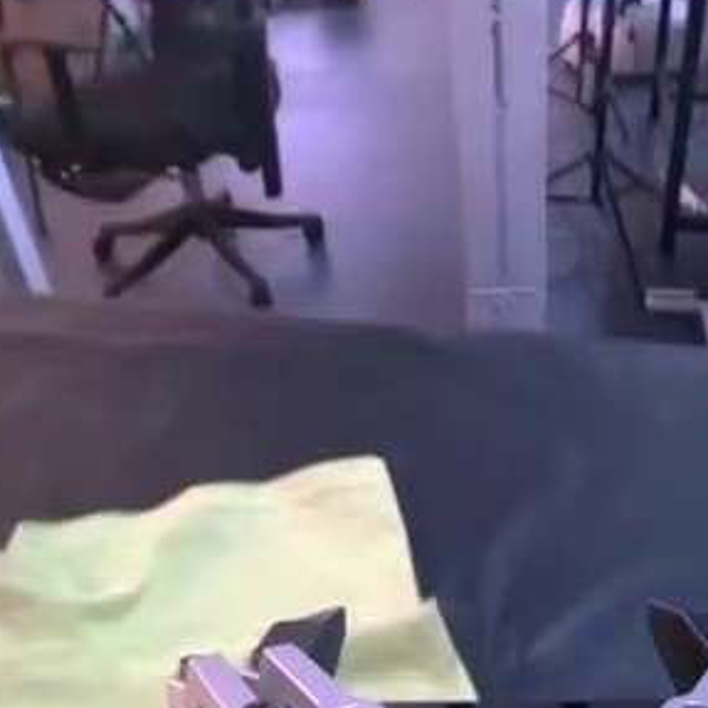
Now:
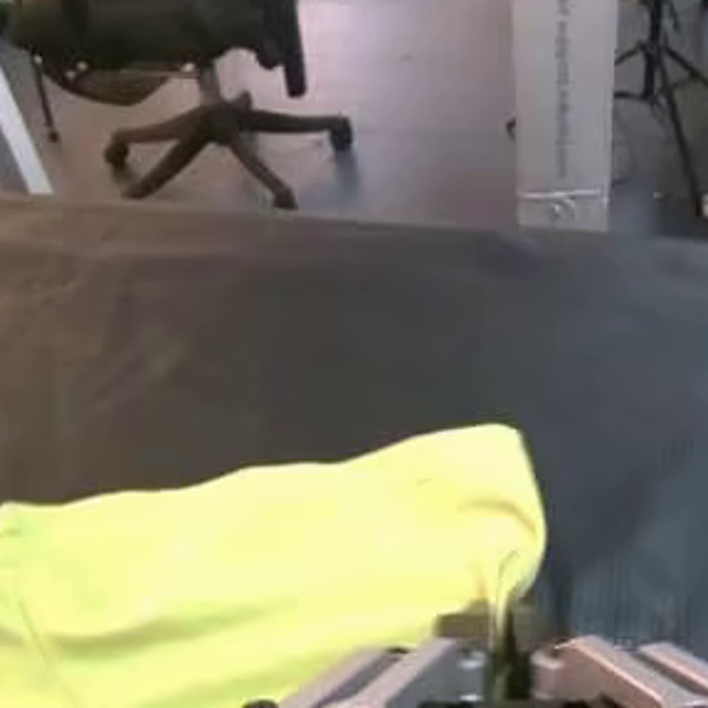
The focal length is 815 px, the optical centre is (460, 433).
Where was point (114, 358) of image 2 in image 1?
[120, 416]
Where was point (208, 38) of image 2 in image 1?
[193, 144]
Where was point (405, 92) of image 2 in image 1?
[375, 192]
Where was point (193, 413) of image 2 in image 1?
[180, 454]
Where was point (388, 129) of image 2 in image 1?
[358, 226]
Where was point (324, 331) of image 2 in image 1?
[279, 397]
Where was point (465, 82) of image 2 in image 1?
[430, 184]
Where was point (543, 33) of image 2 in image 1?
[484, 155]
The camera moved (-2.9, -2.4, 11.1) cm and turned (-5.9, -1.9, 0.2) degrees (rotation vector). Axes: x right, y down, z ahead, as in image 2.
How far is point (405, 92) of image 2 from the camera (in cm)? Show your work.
In image 1: (375, 192)
Lens distortion: small
With the camera's turn undone = (375, 192) rotated by (5.9, 1.9, -0.2) degrees = (399, 99)
Disparity in y = 99 − 92 = 7 px, too small to triangulate
Estimated depth ≈ 235.2 cm
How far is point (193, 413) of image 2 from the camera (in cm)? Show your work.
In image 1: (180, 454)
Lens distortion: small
With the camera's turn undone = (180, 454) rotated by (5.9, 1.9, -0.2) degrees = (209, 371)
Disparity in y = 371 − 413 = -42 px
Pixels from centre = 371 − 433 = -62 px
Depth = (focal length × move down − pixels from centre × move ahead) ÷ disparity = (815 × (-2.4) − (-62) × 11.1) ÷ (-42) = (-1956 − (-688.2)) ÷ (-42) = -1267.8 ÷ (-42) = 30.2 cm
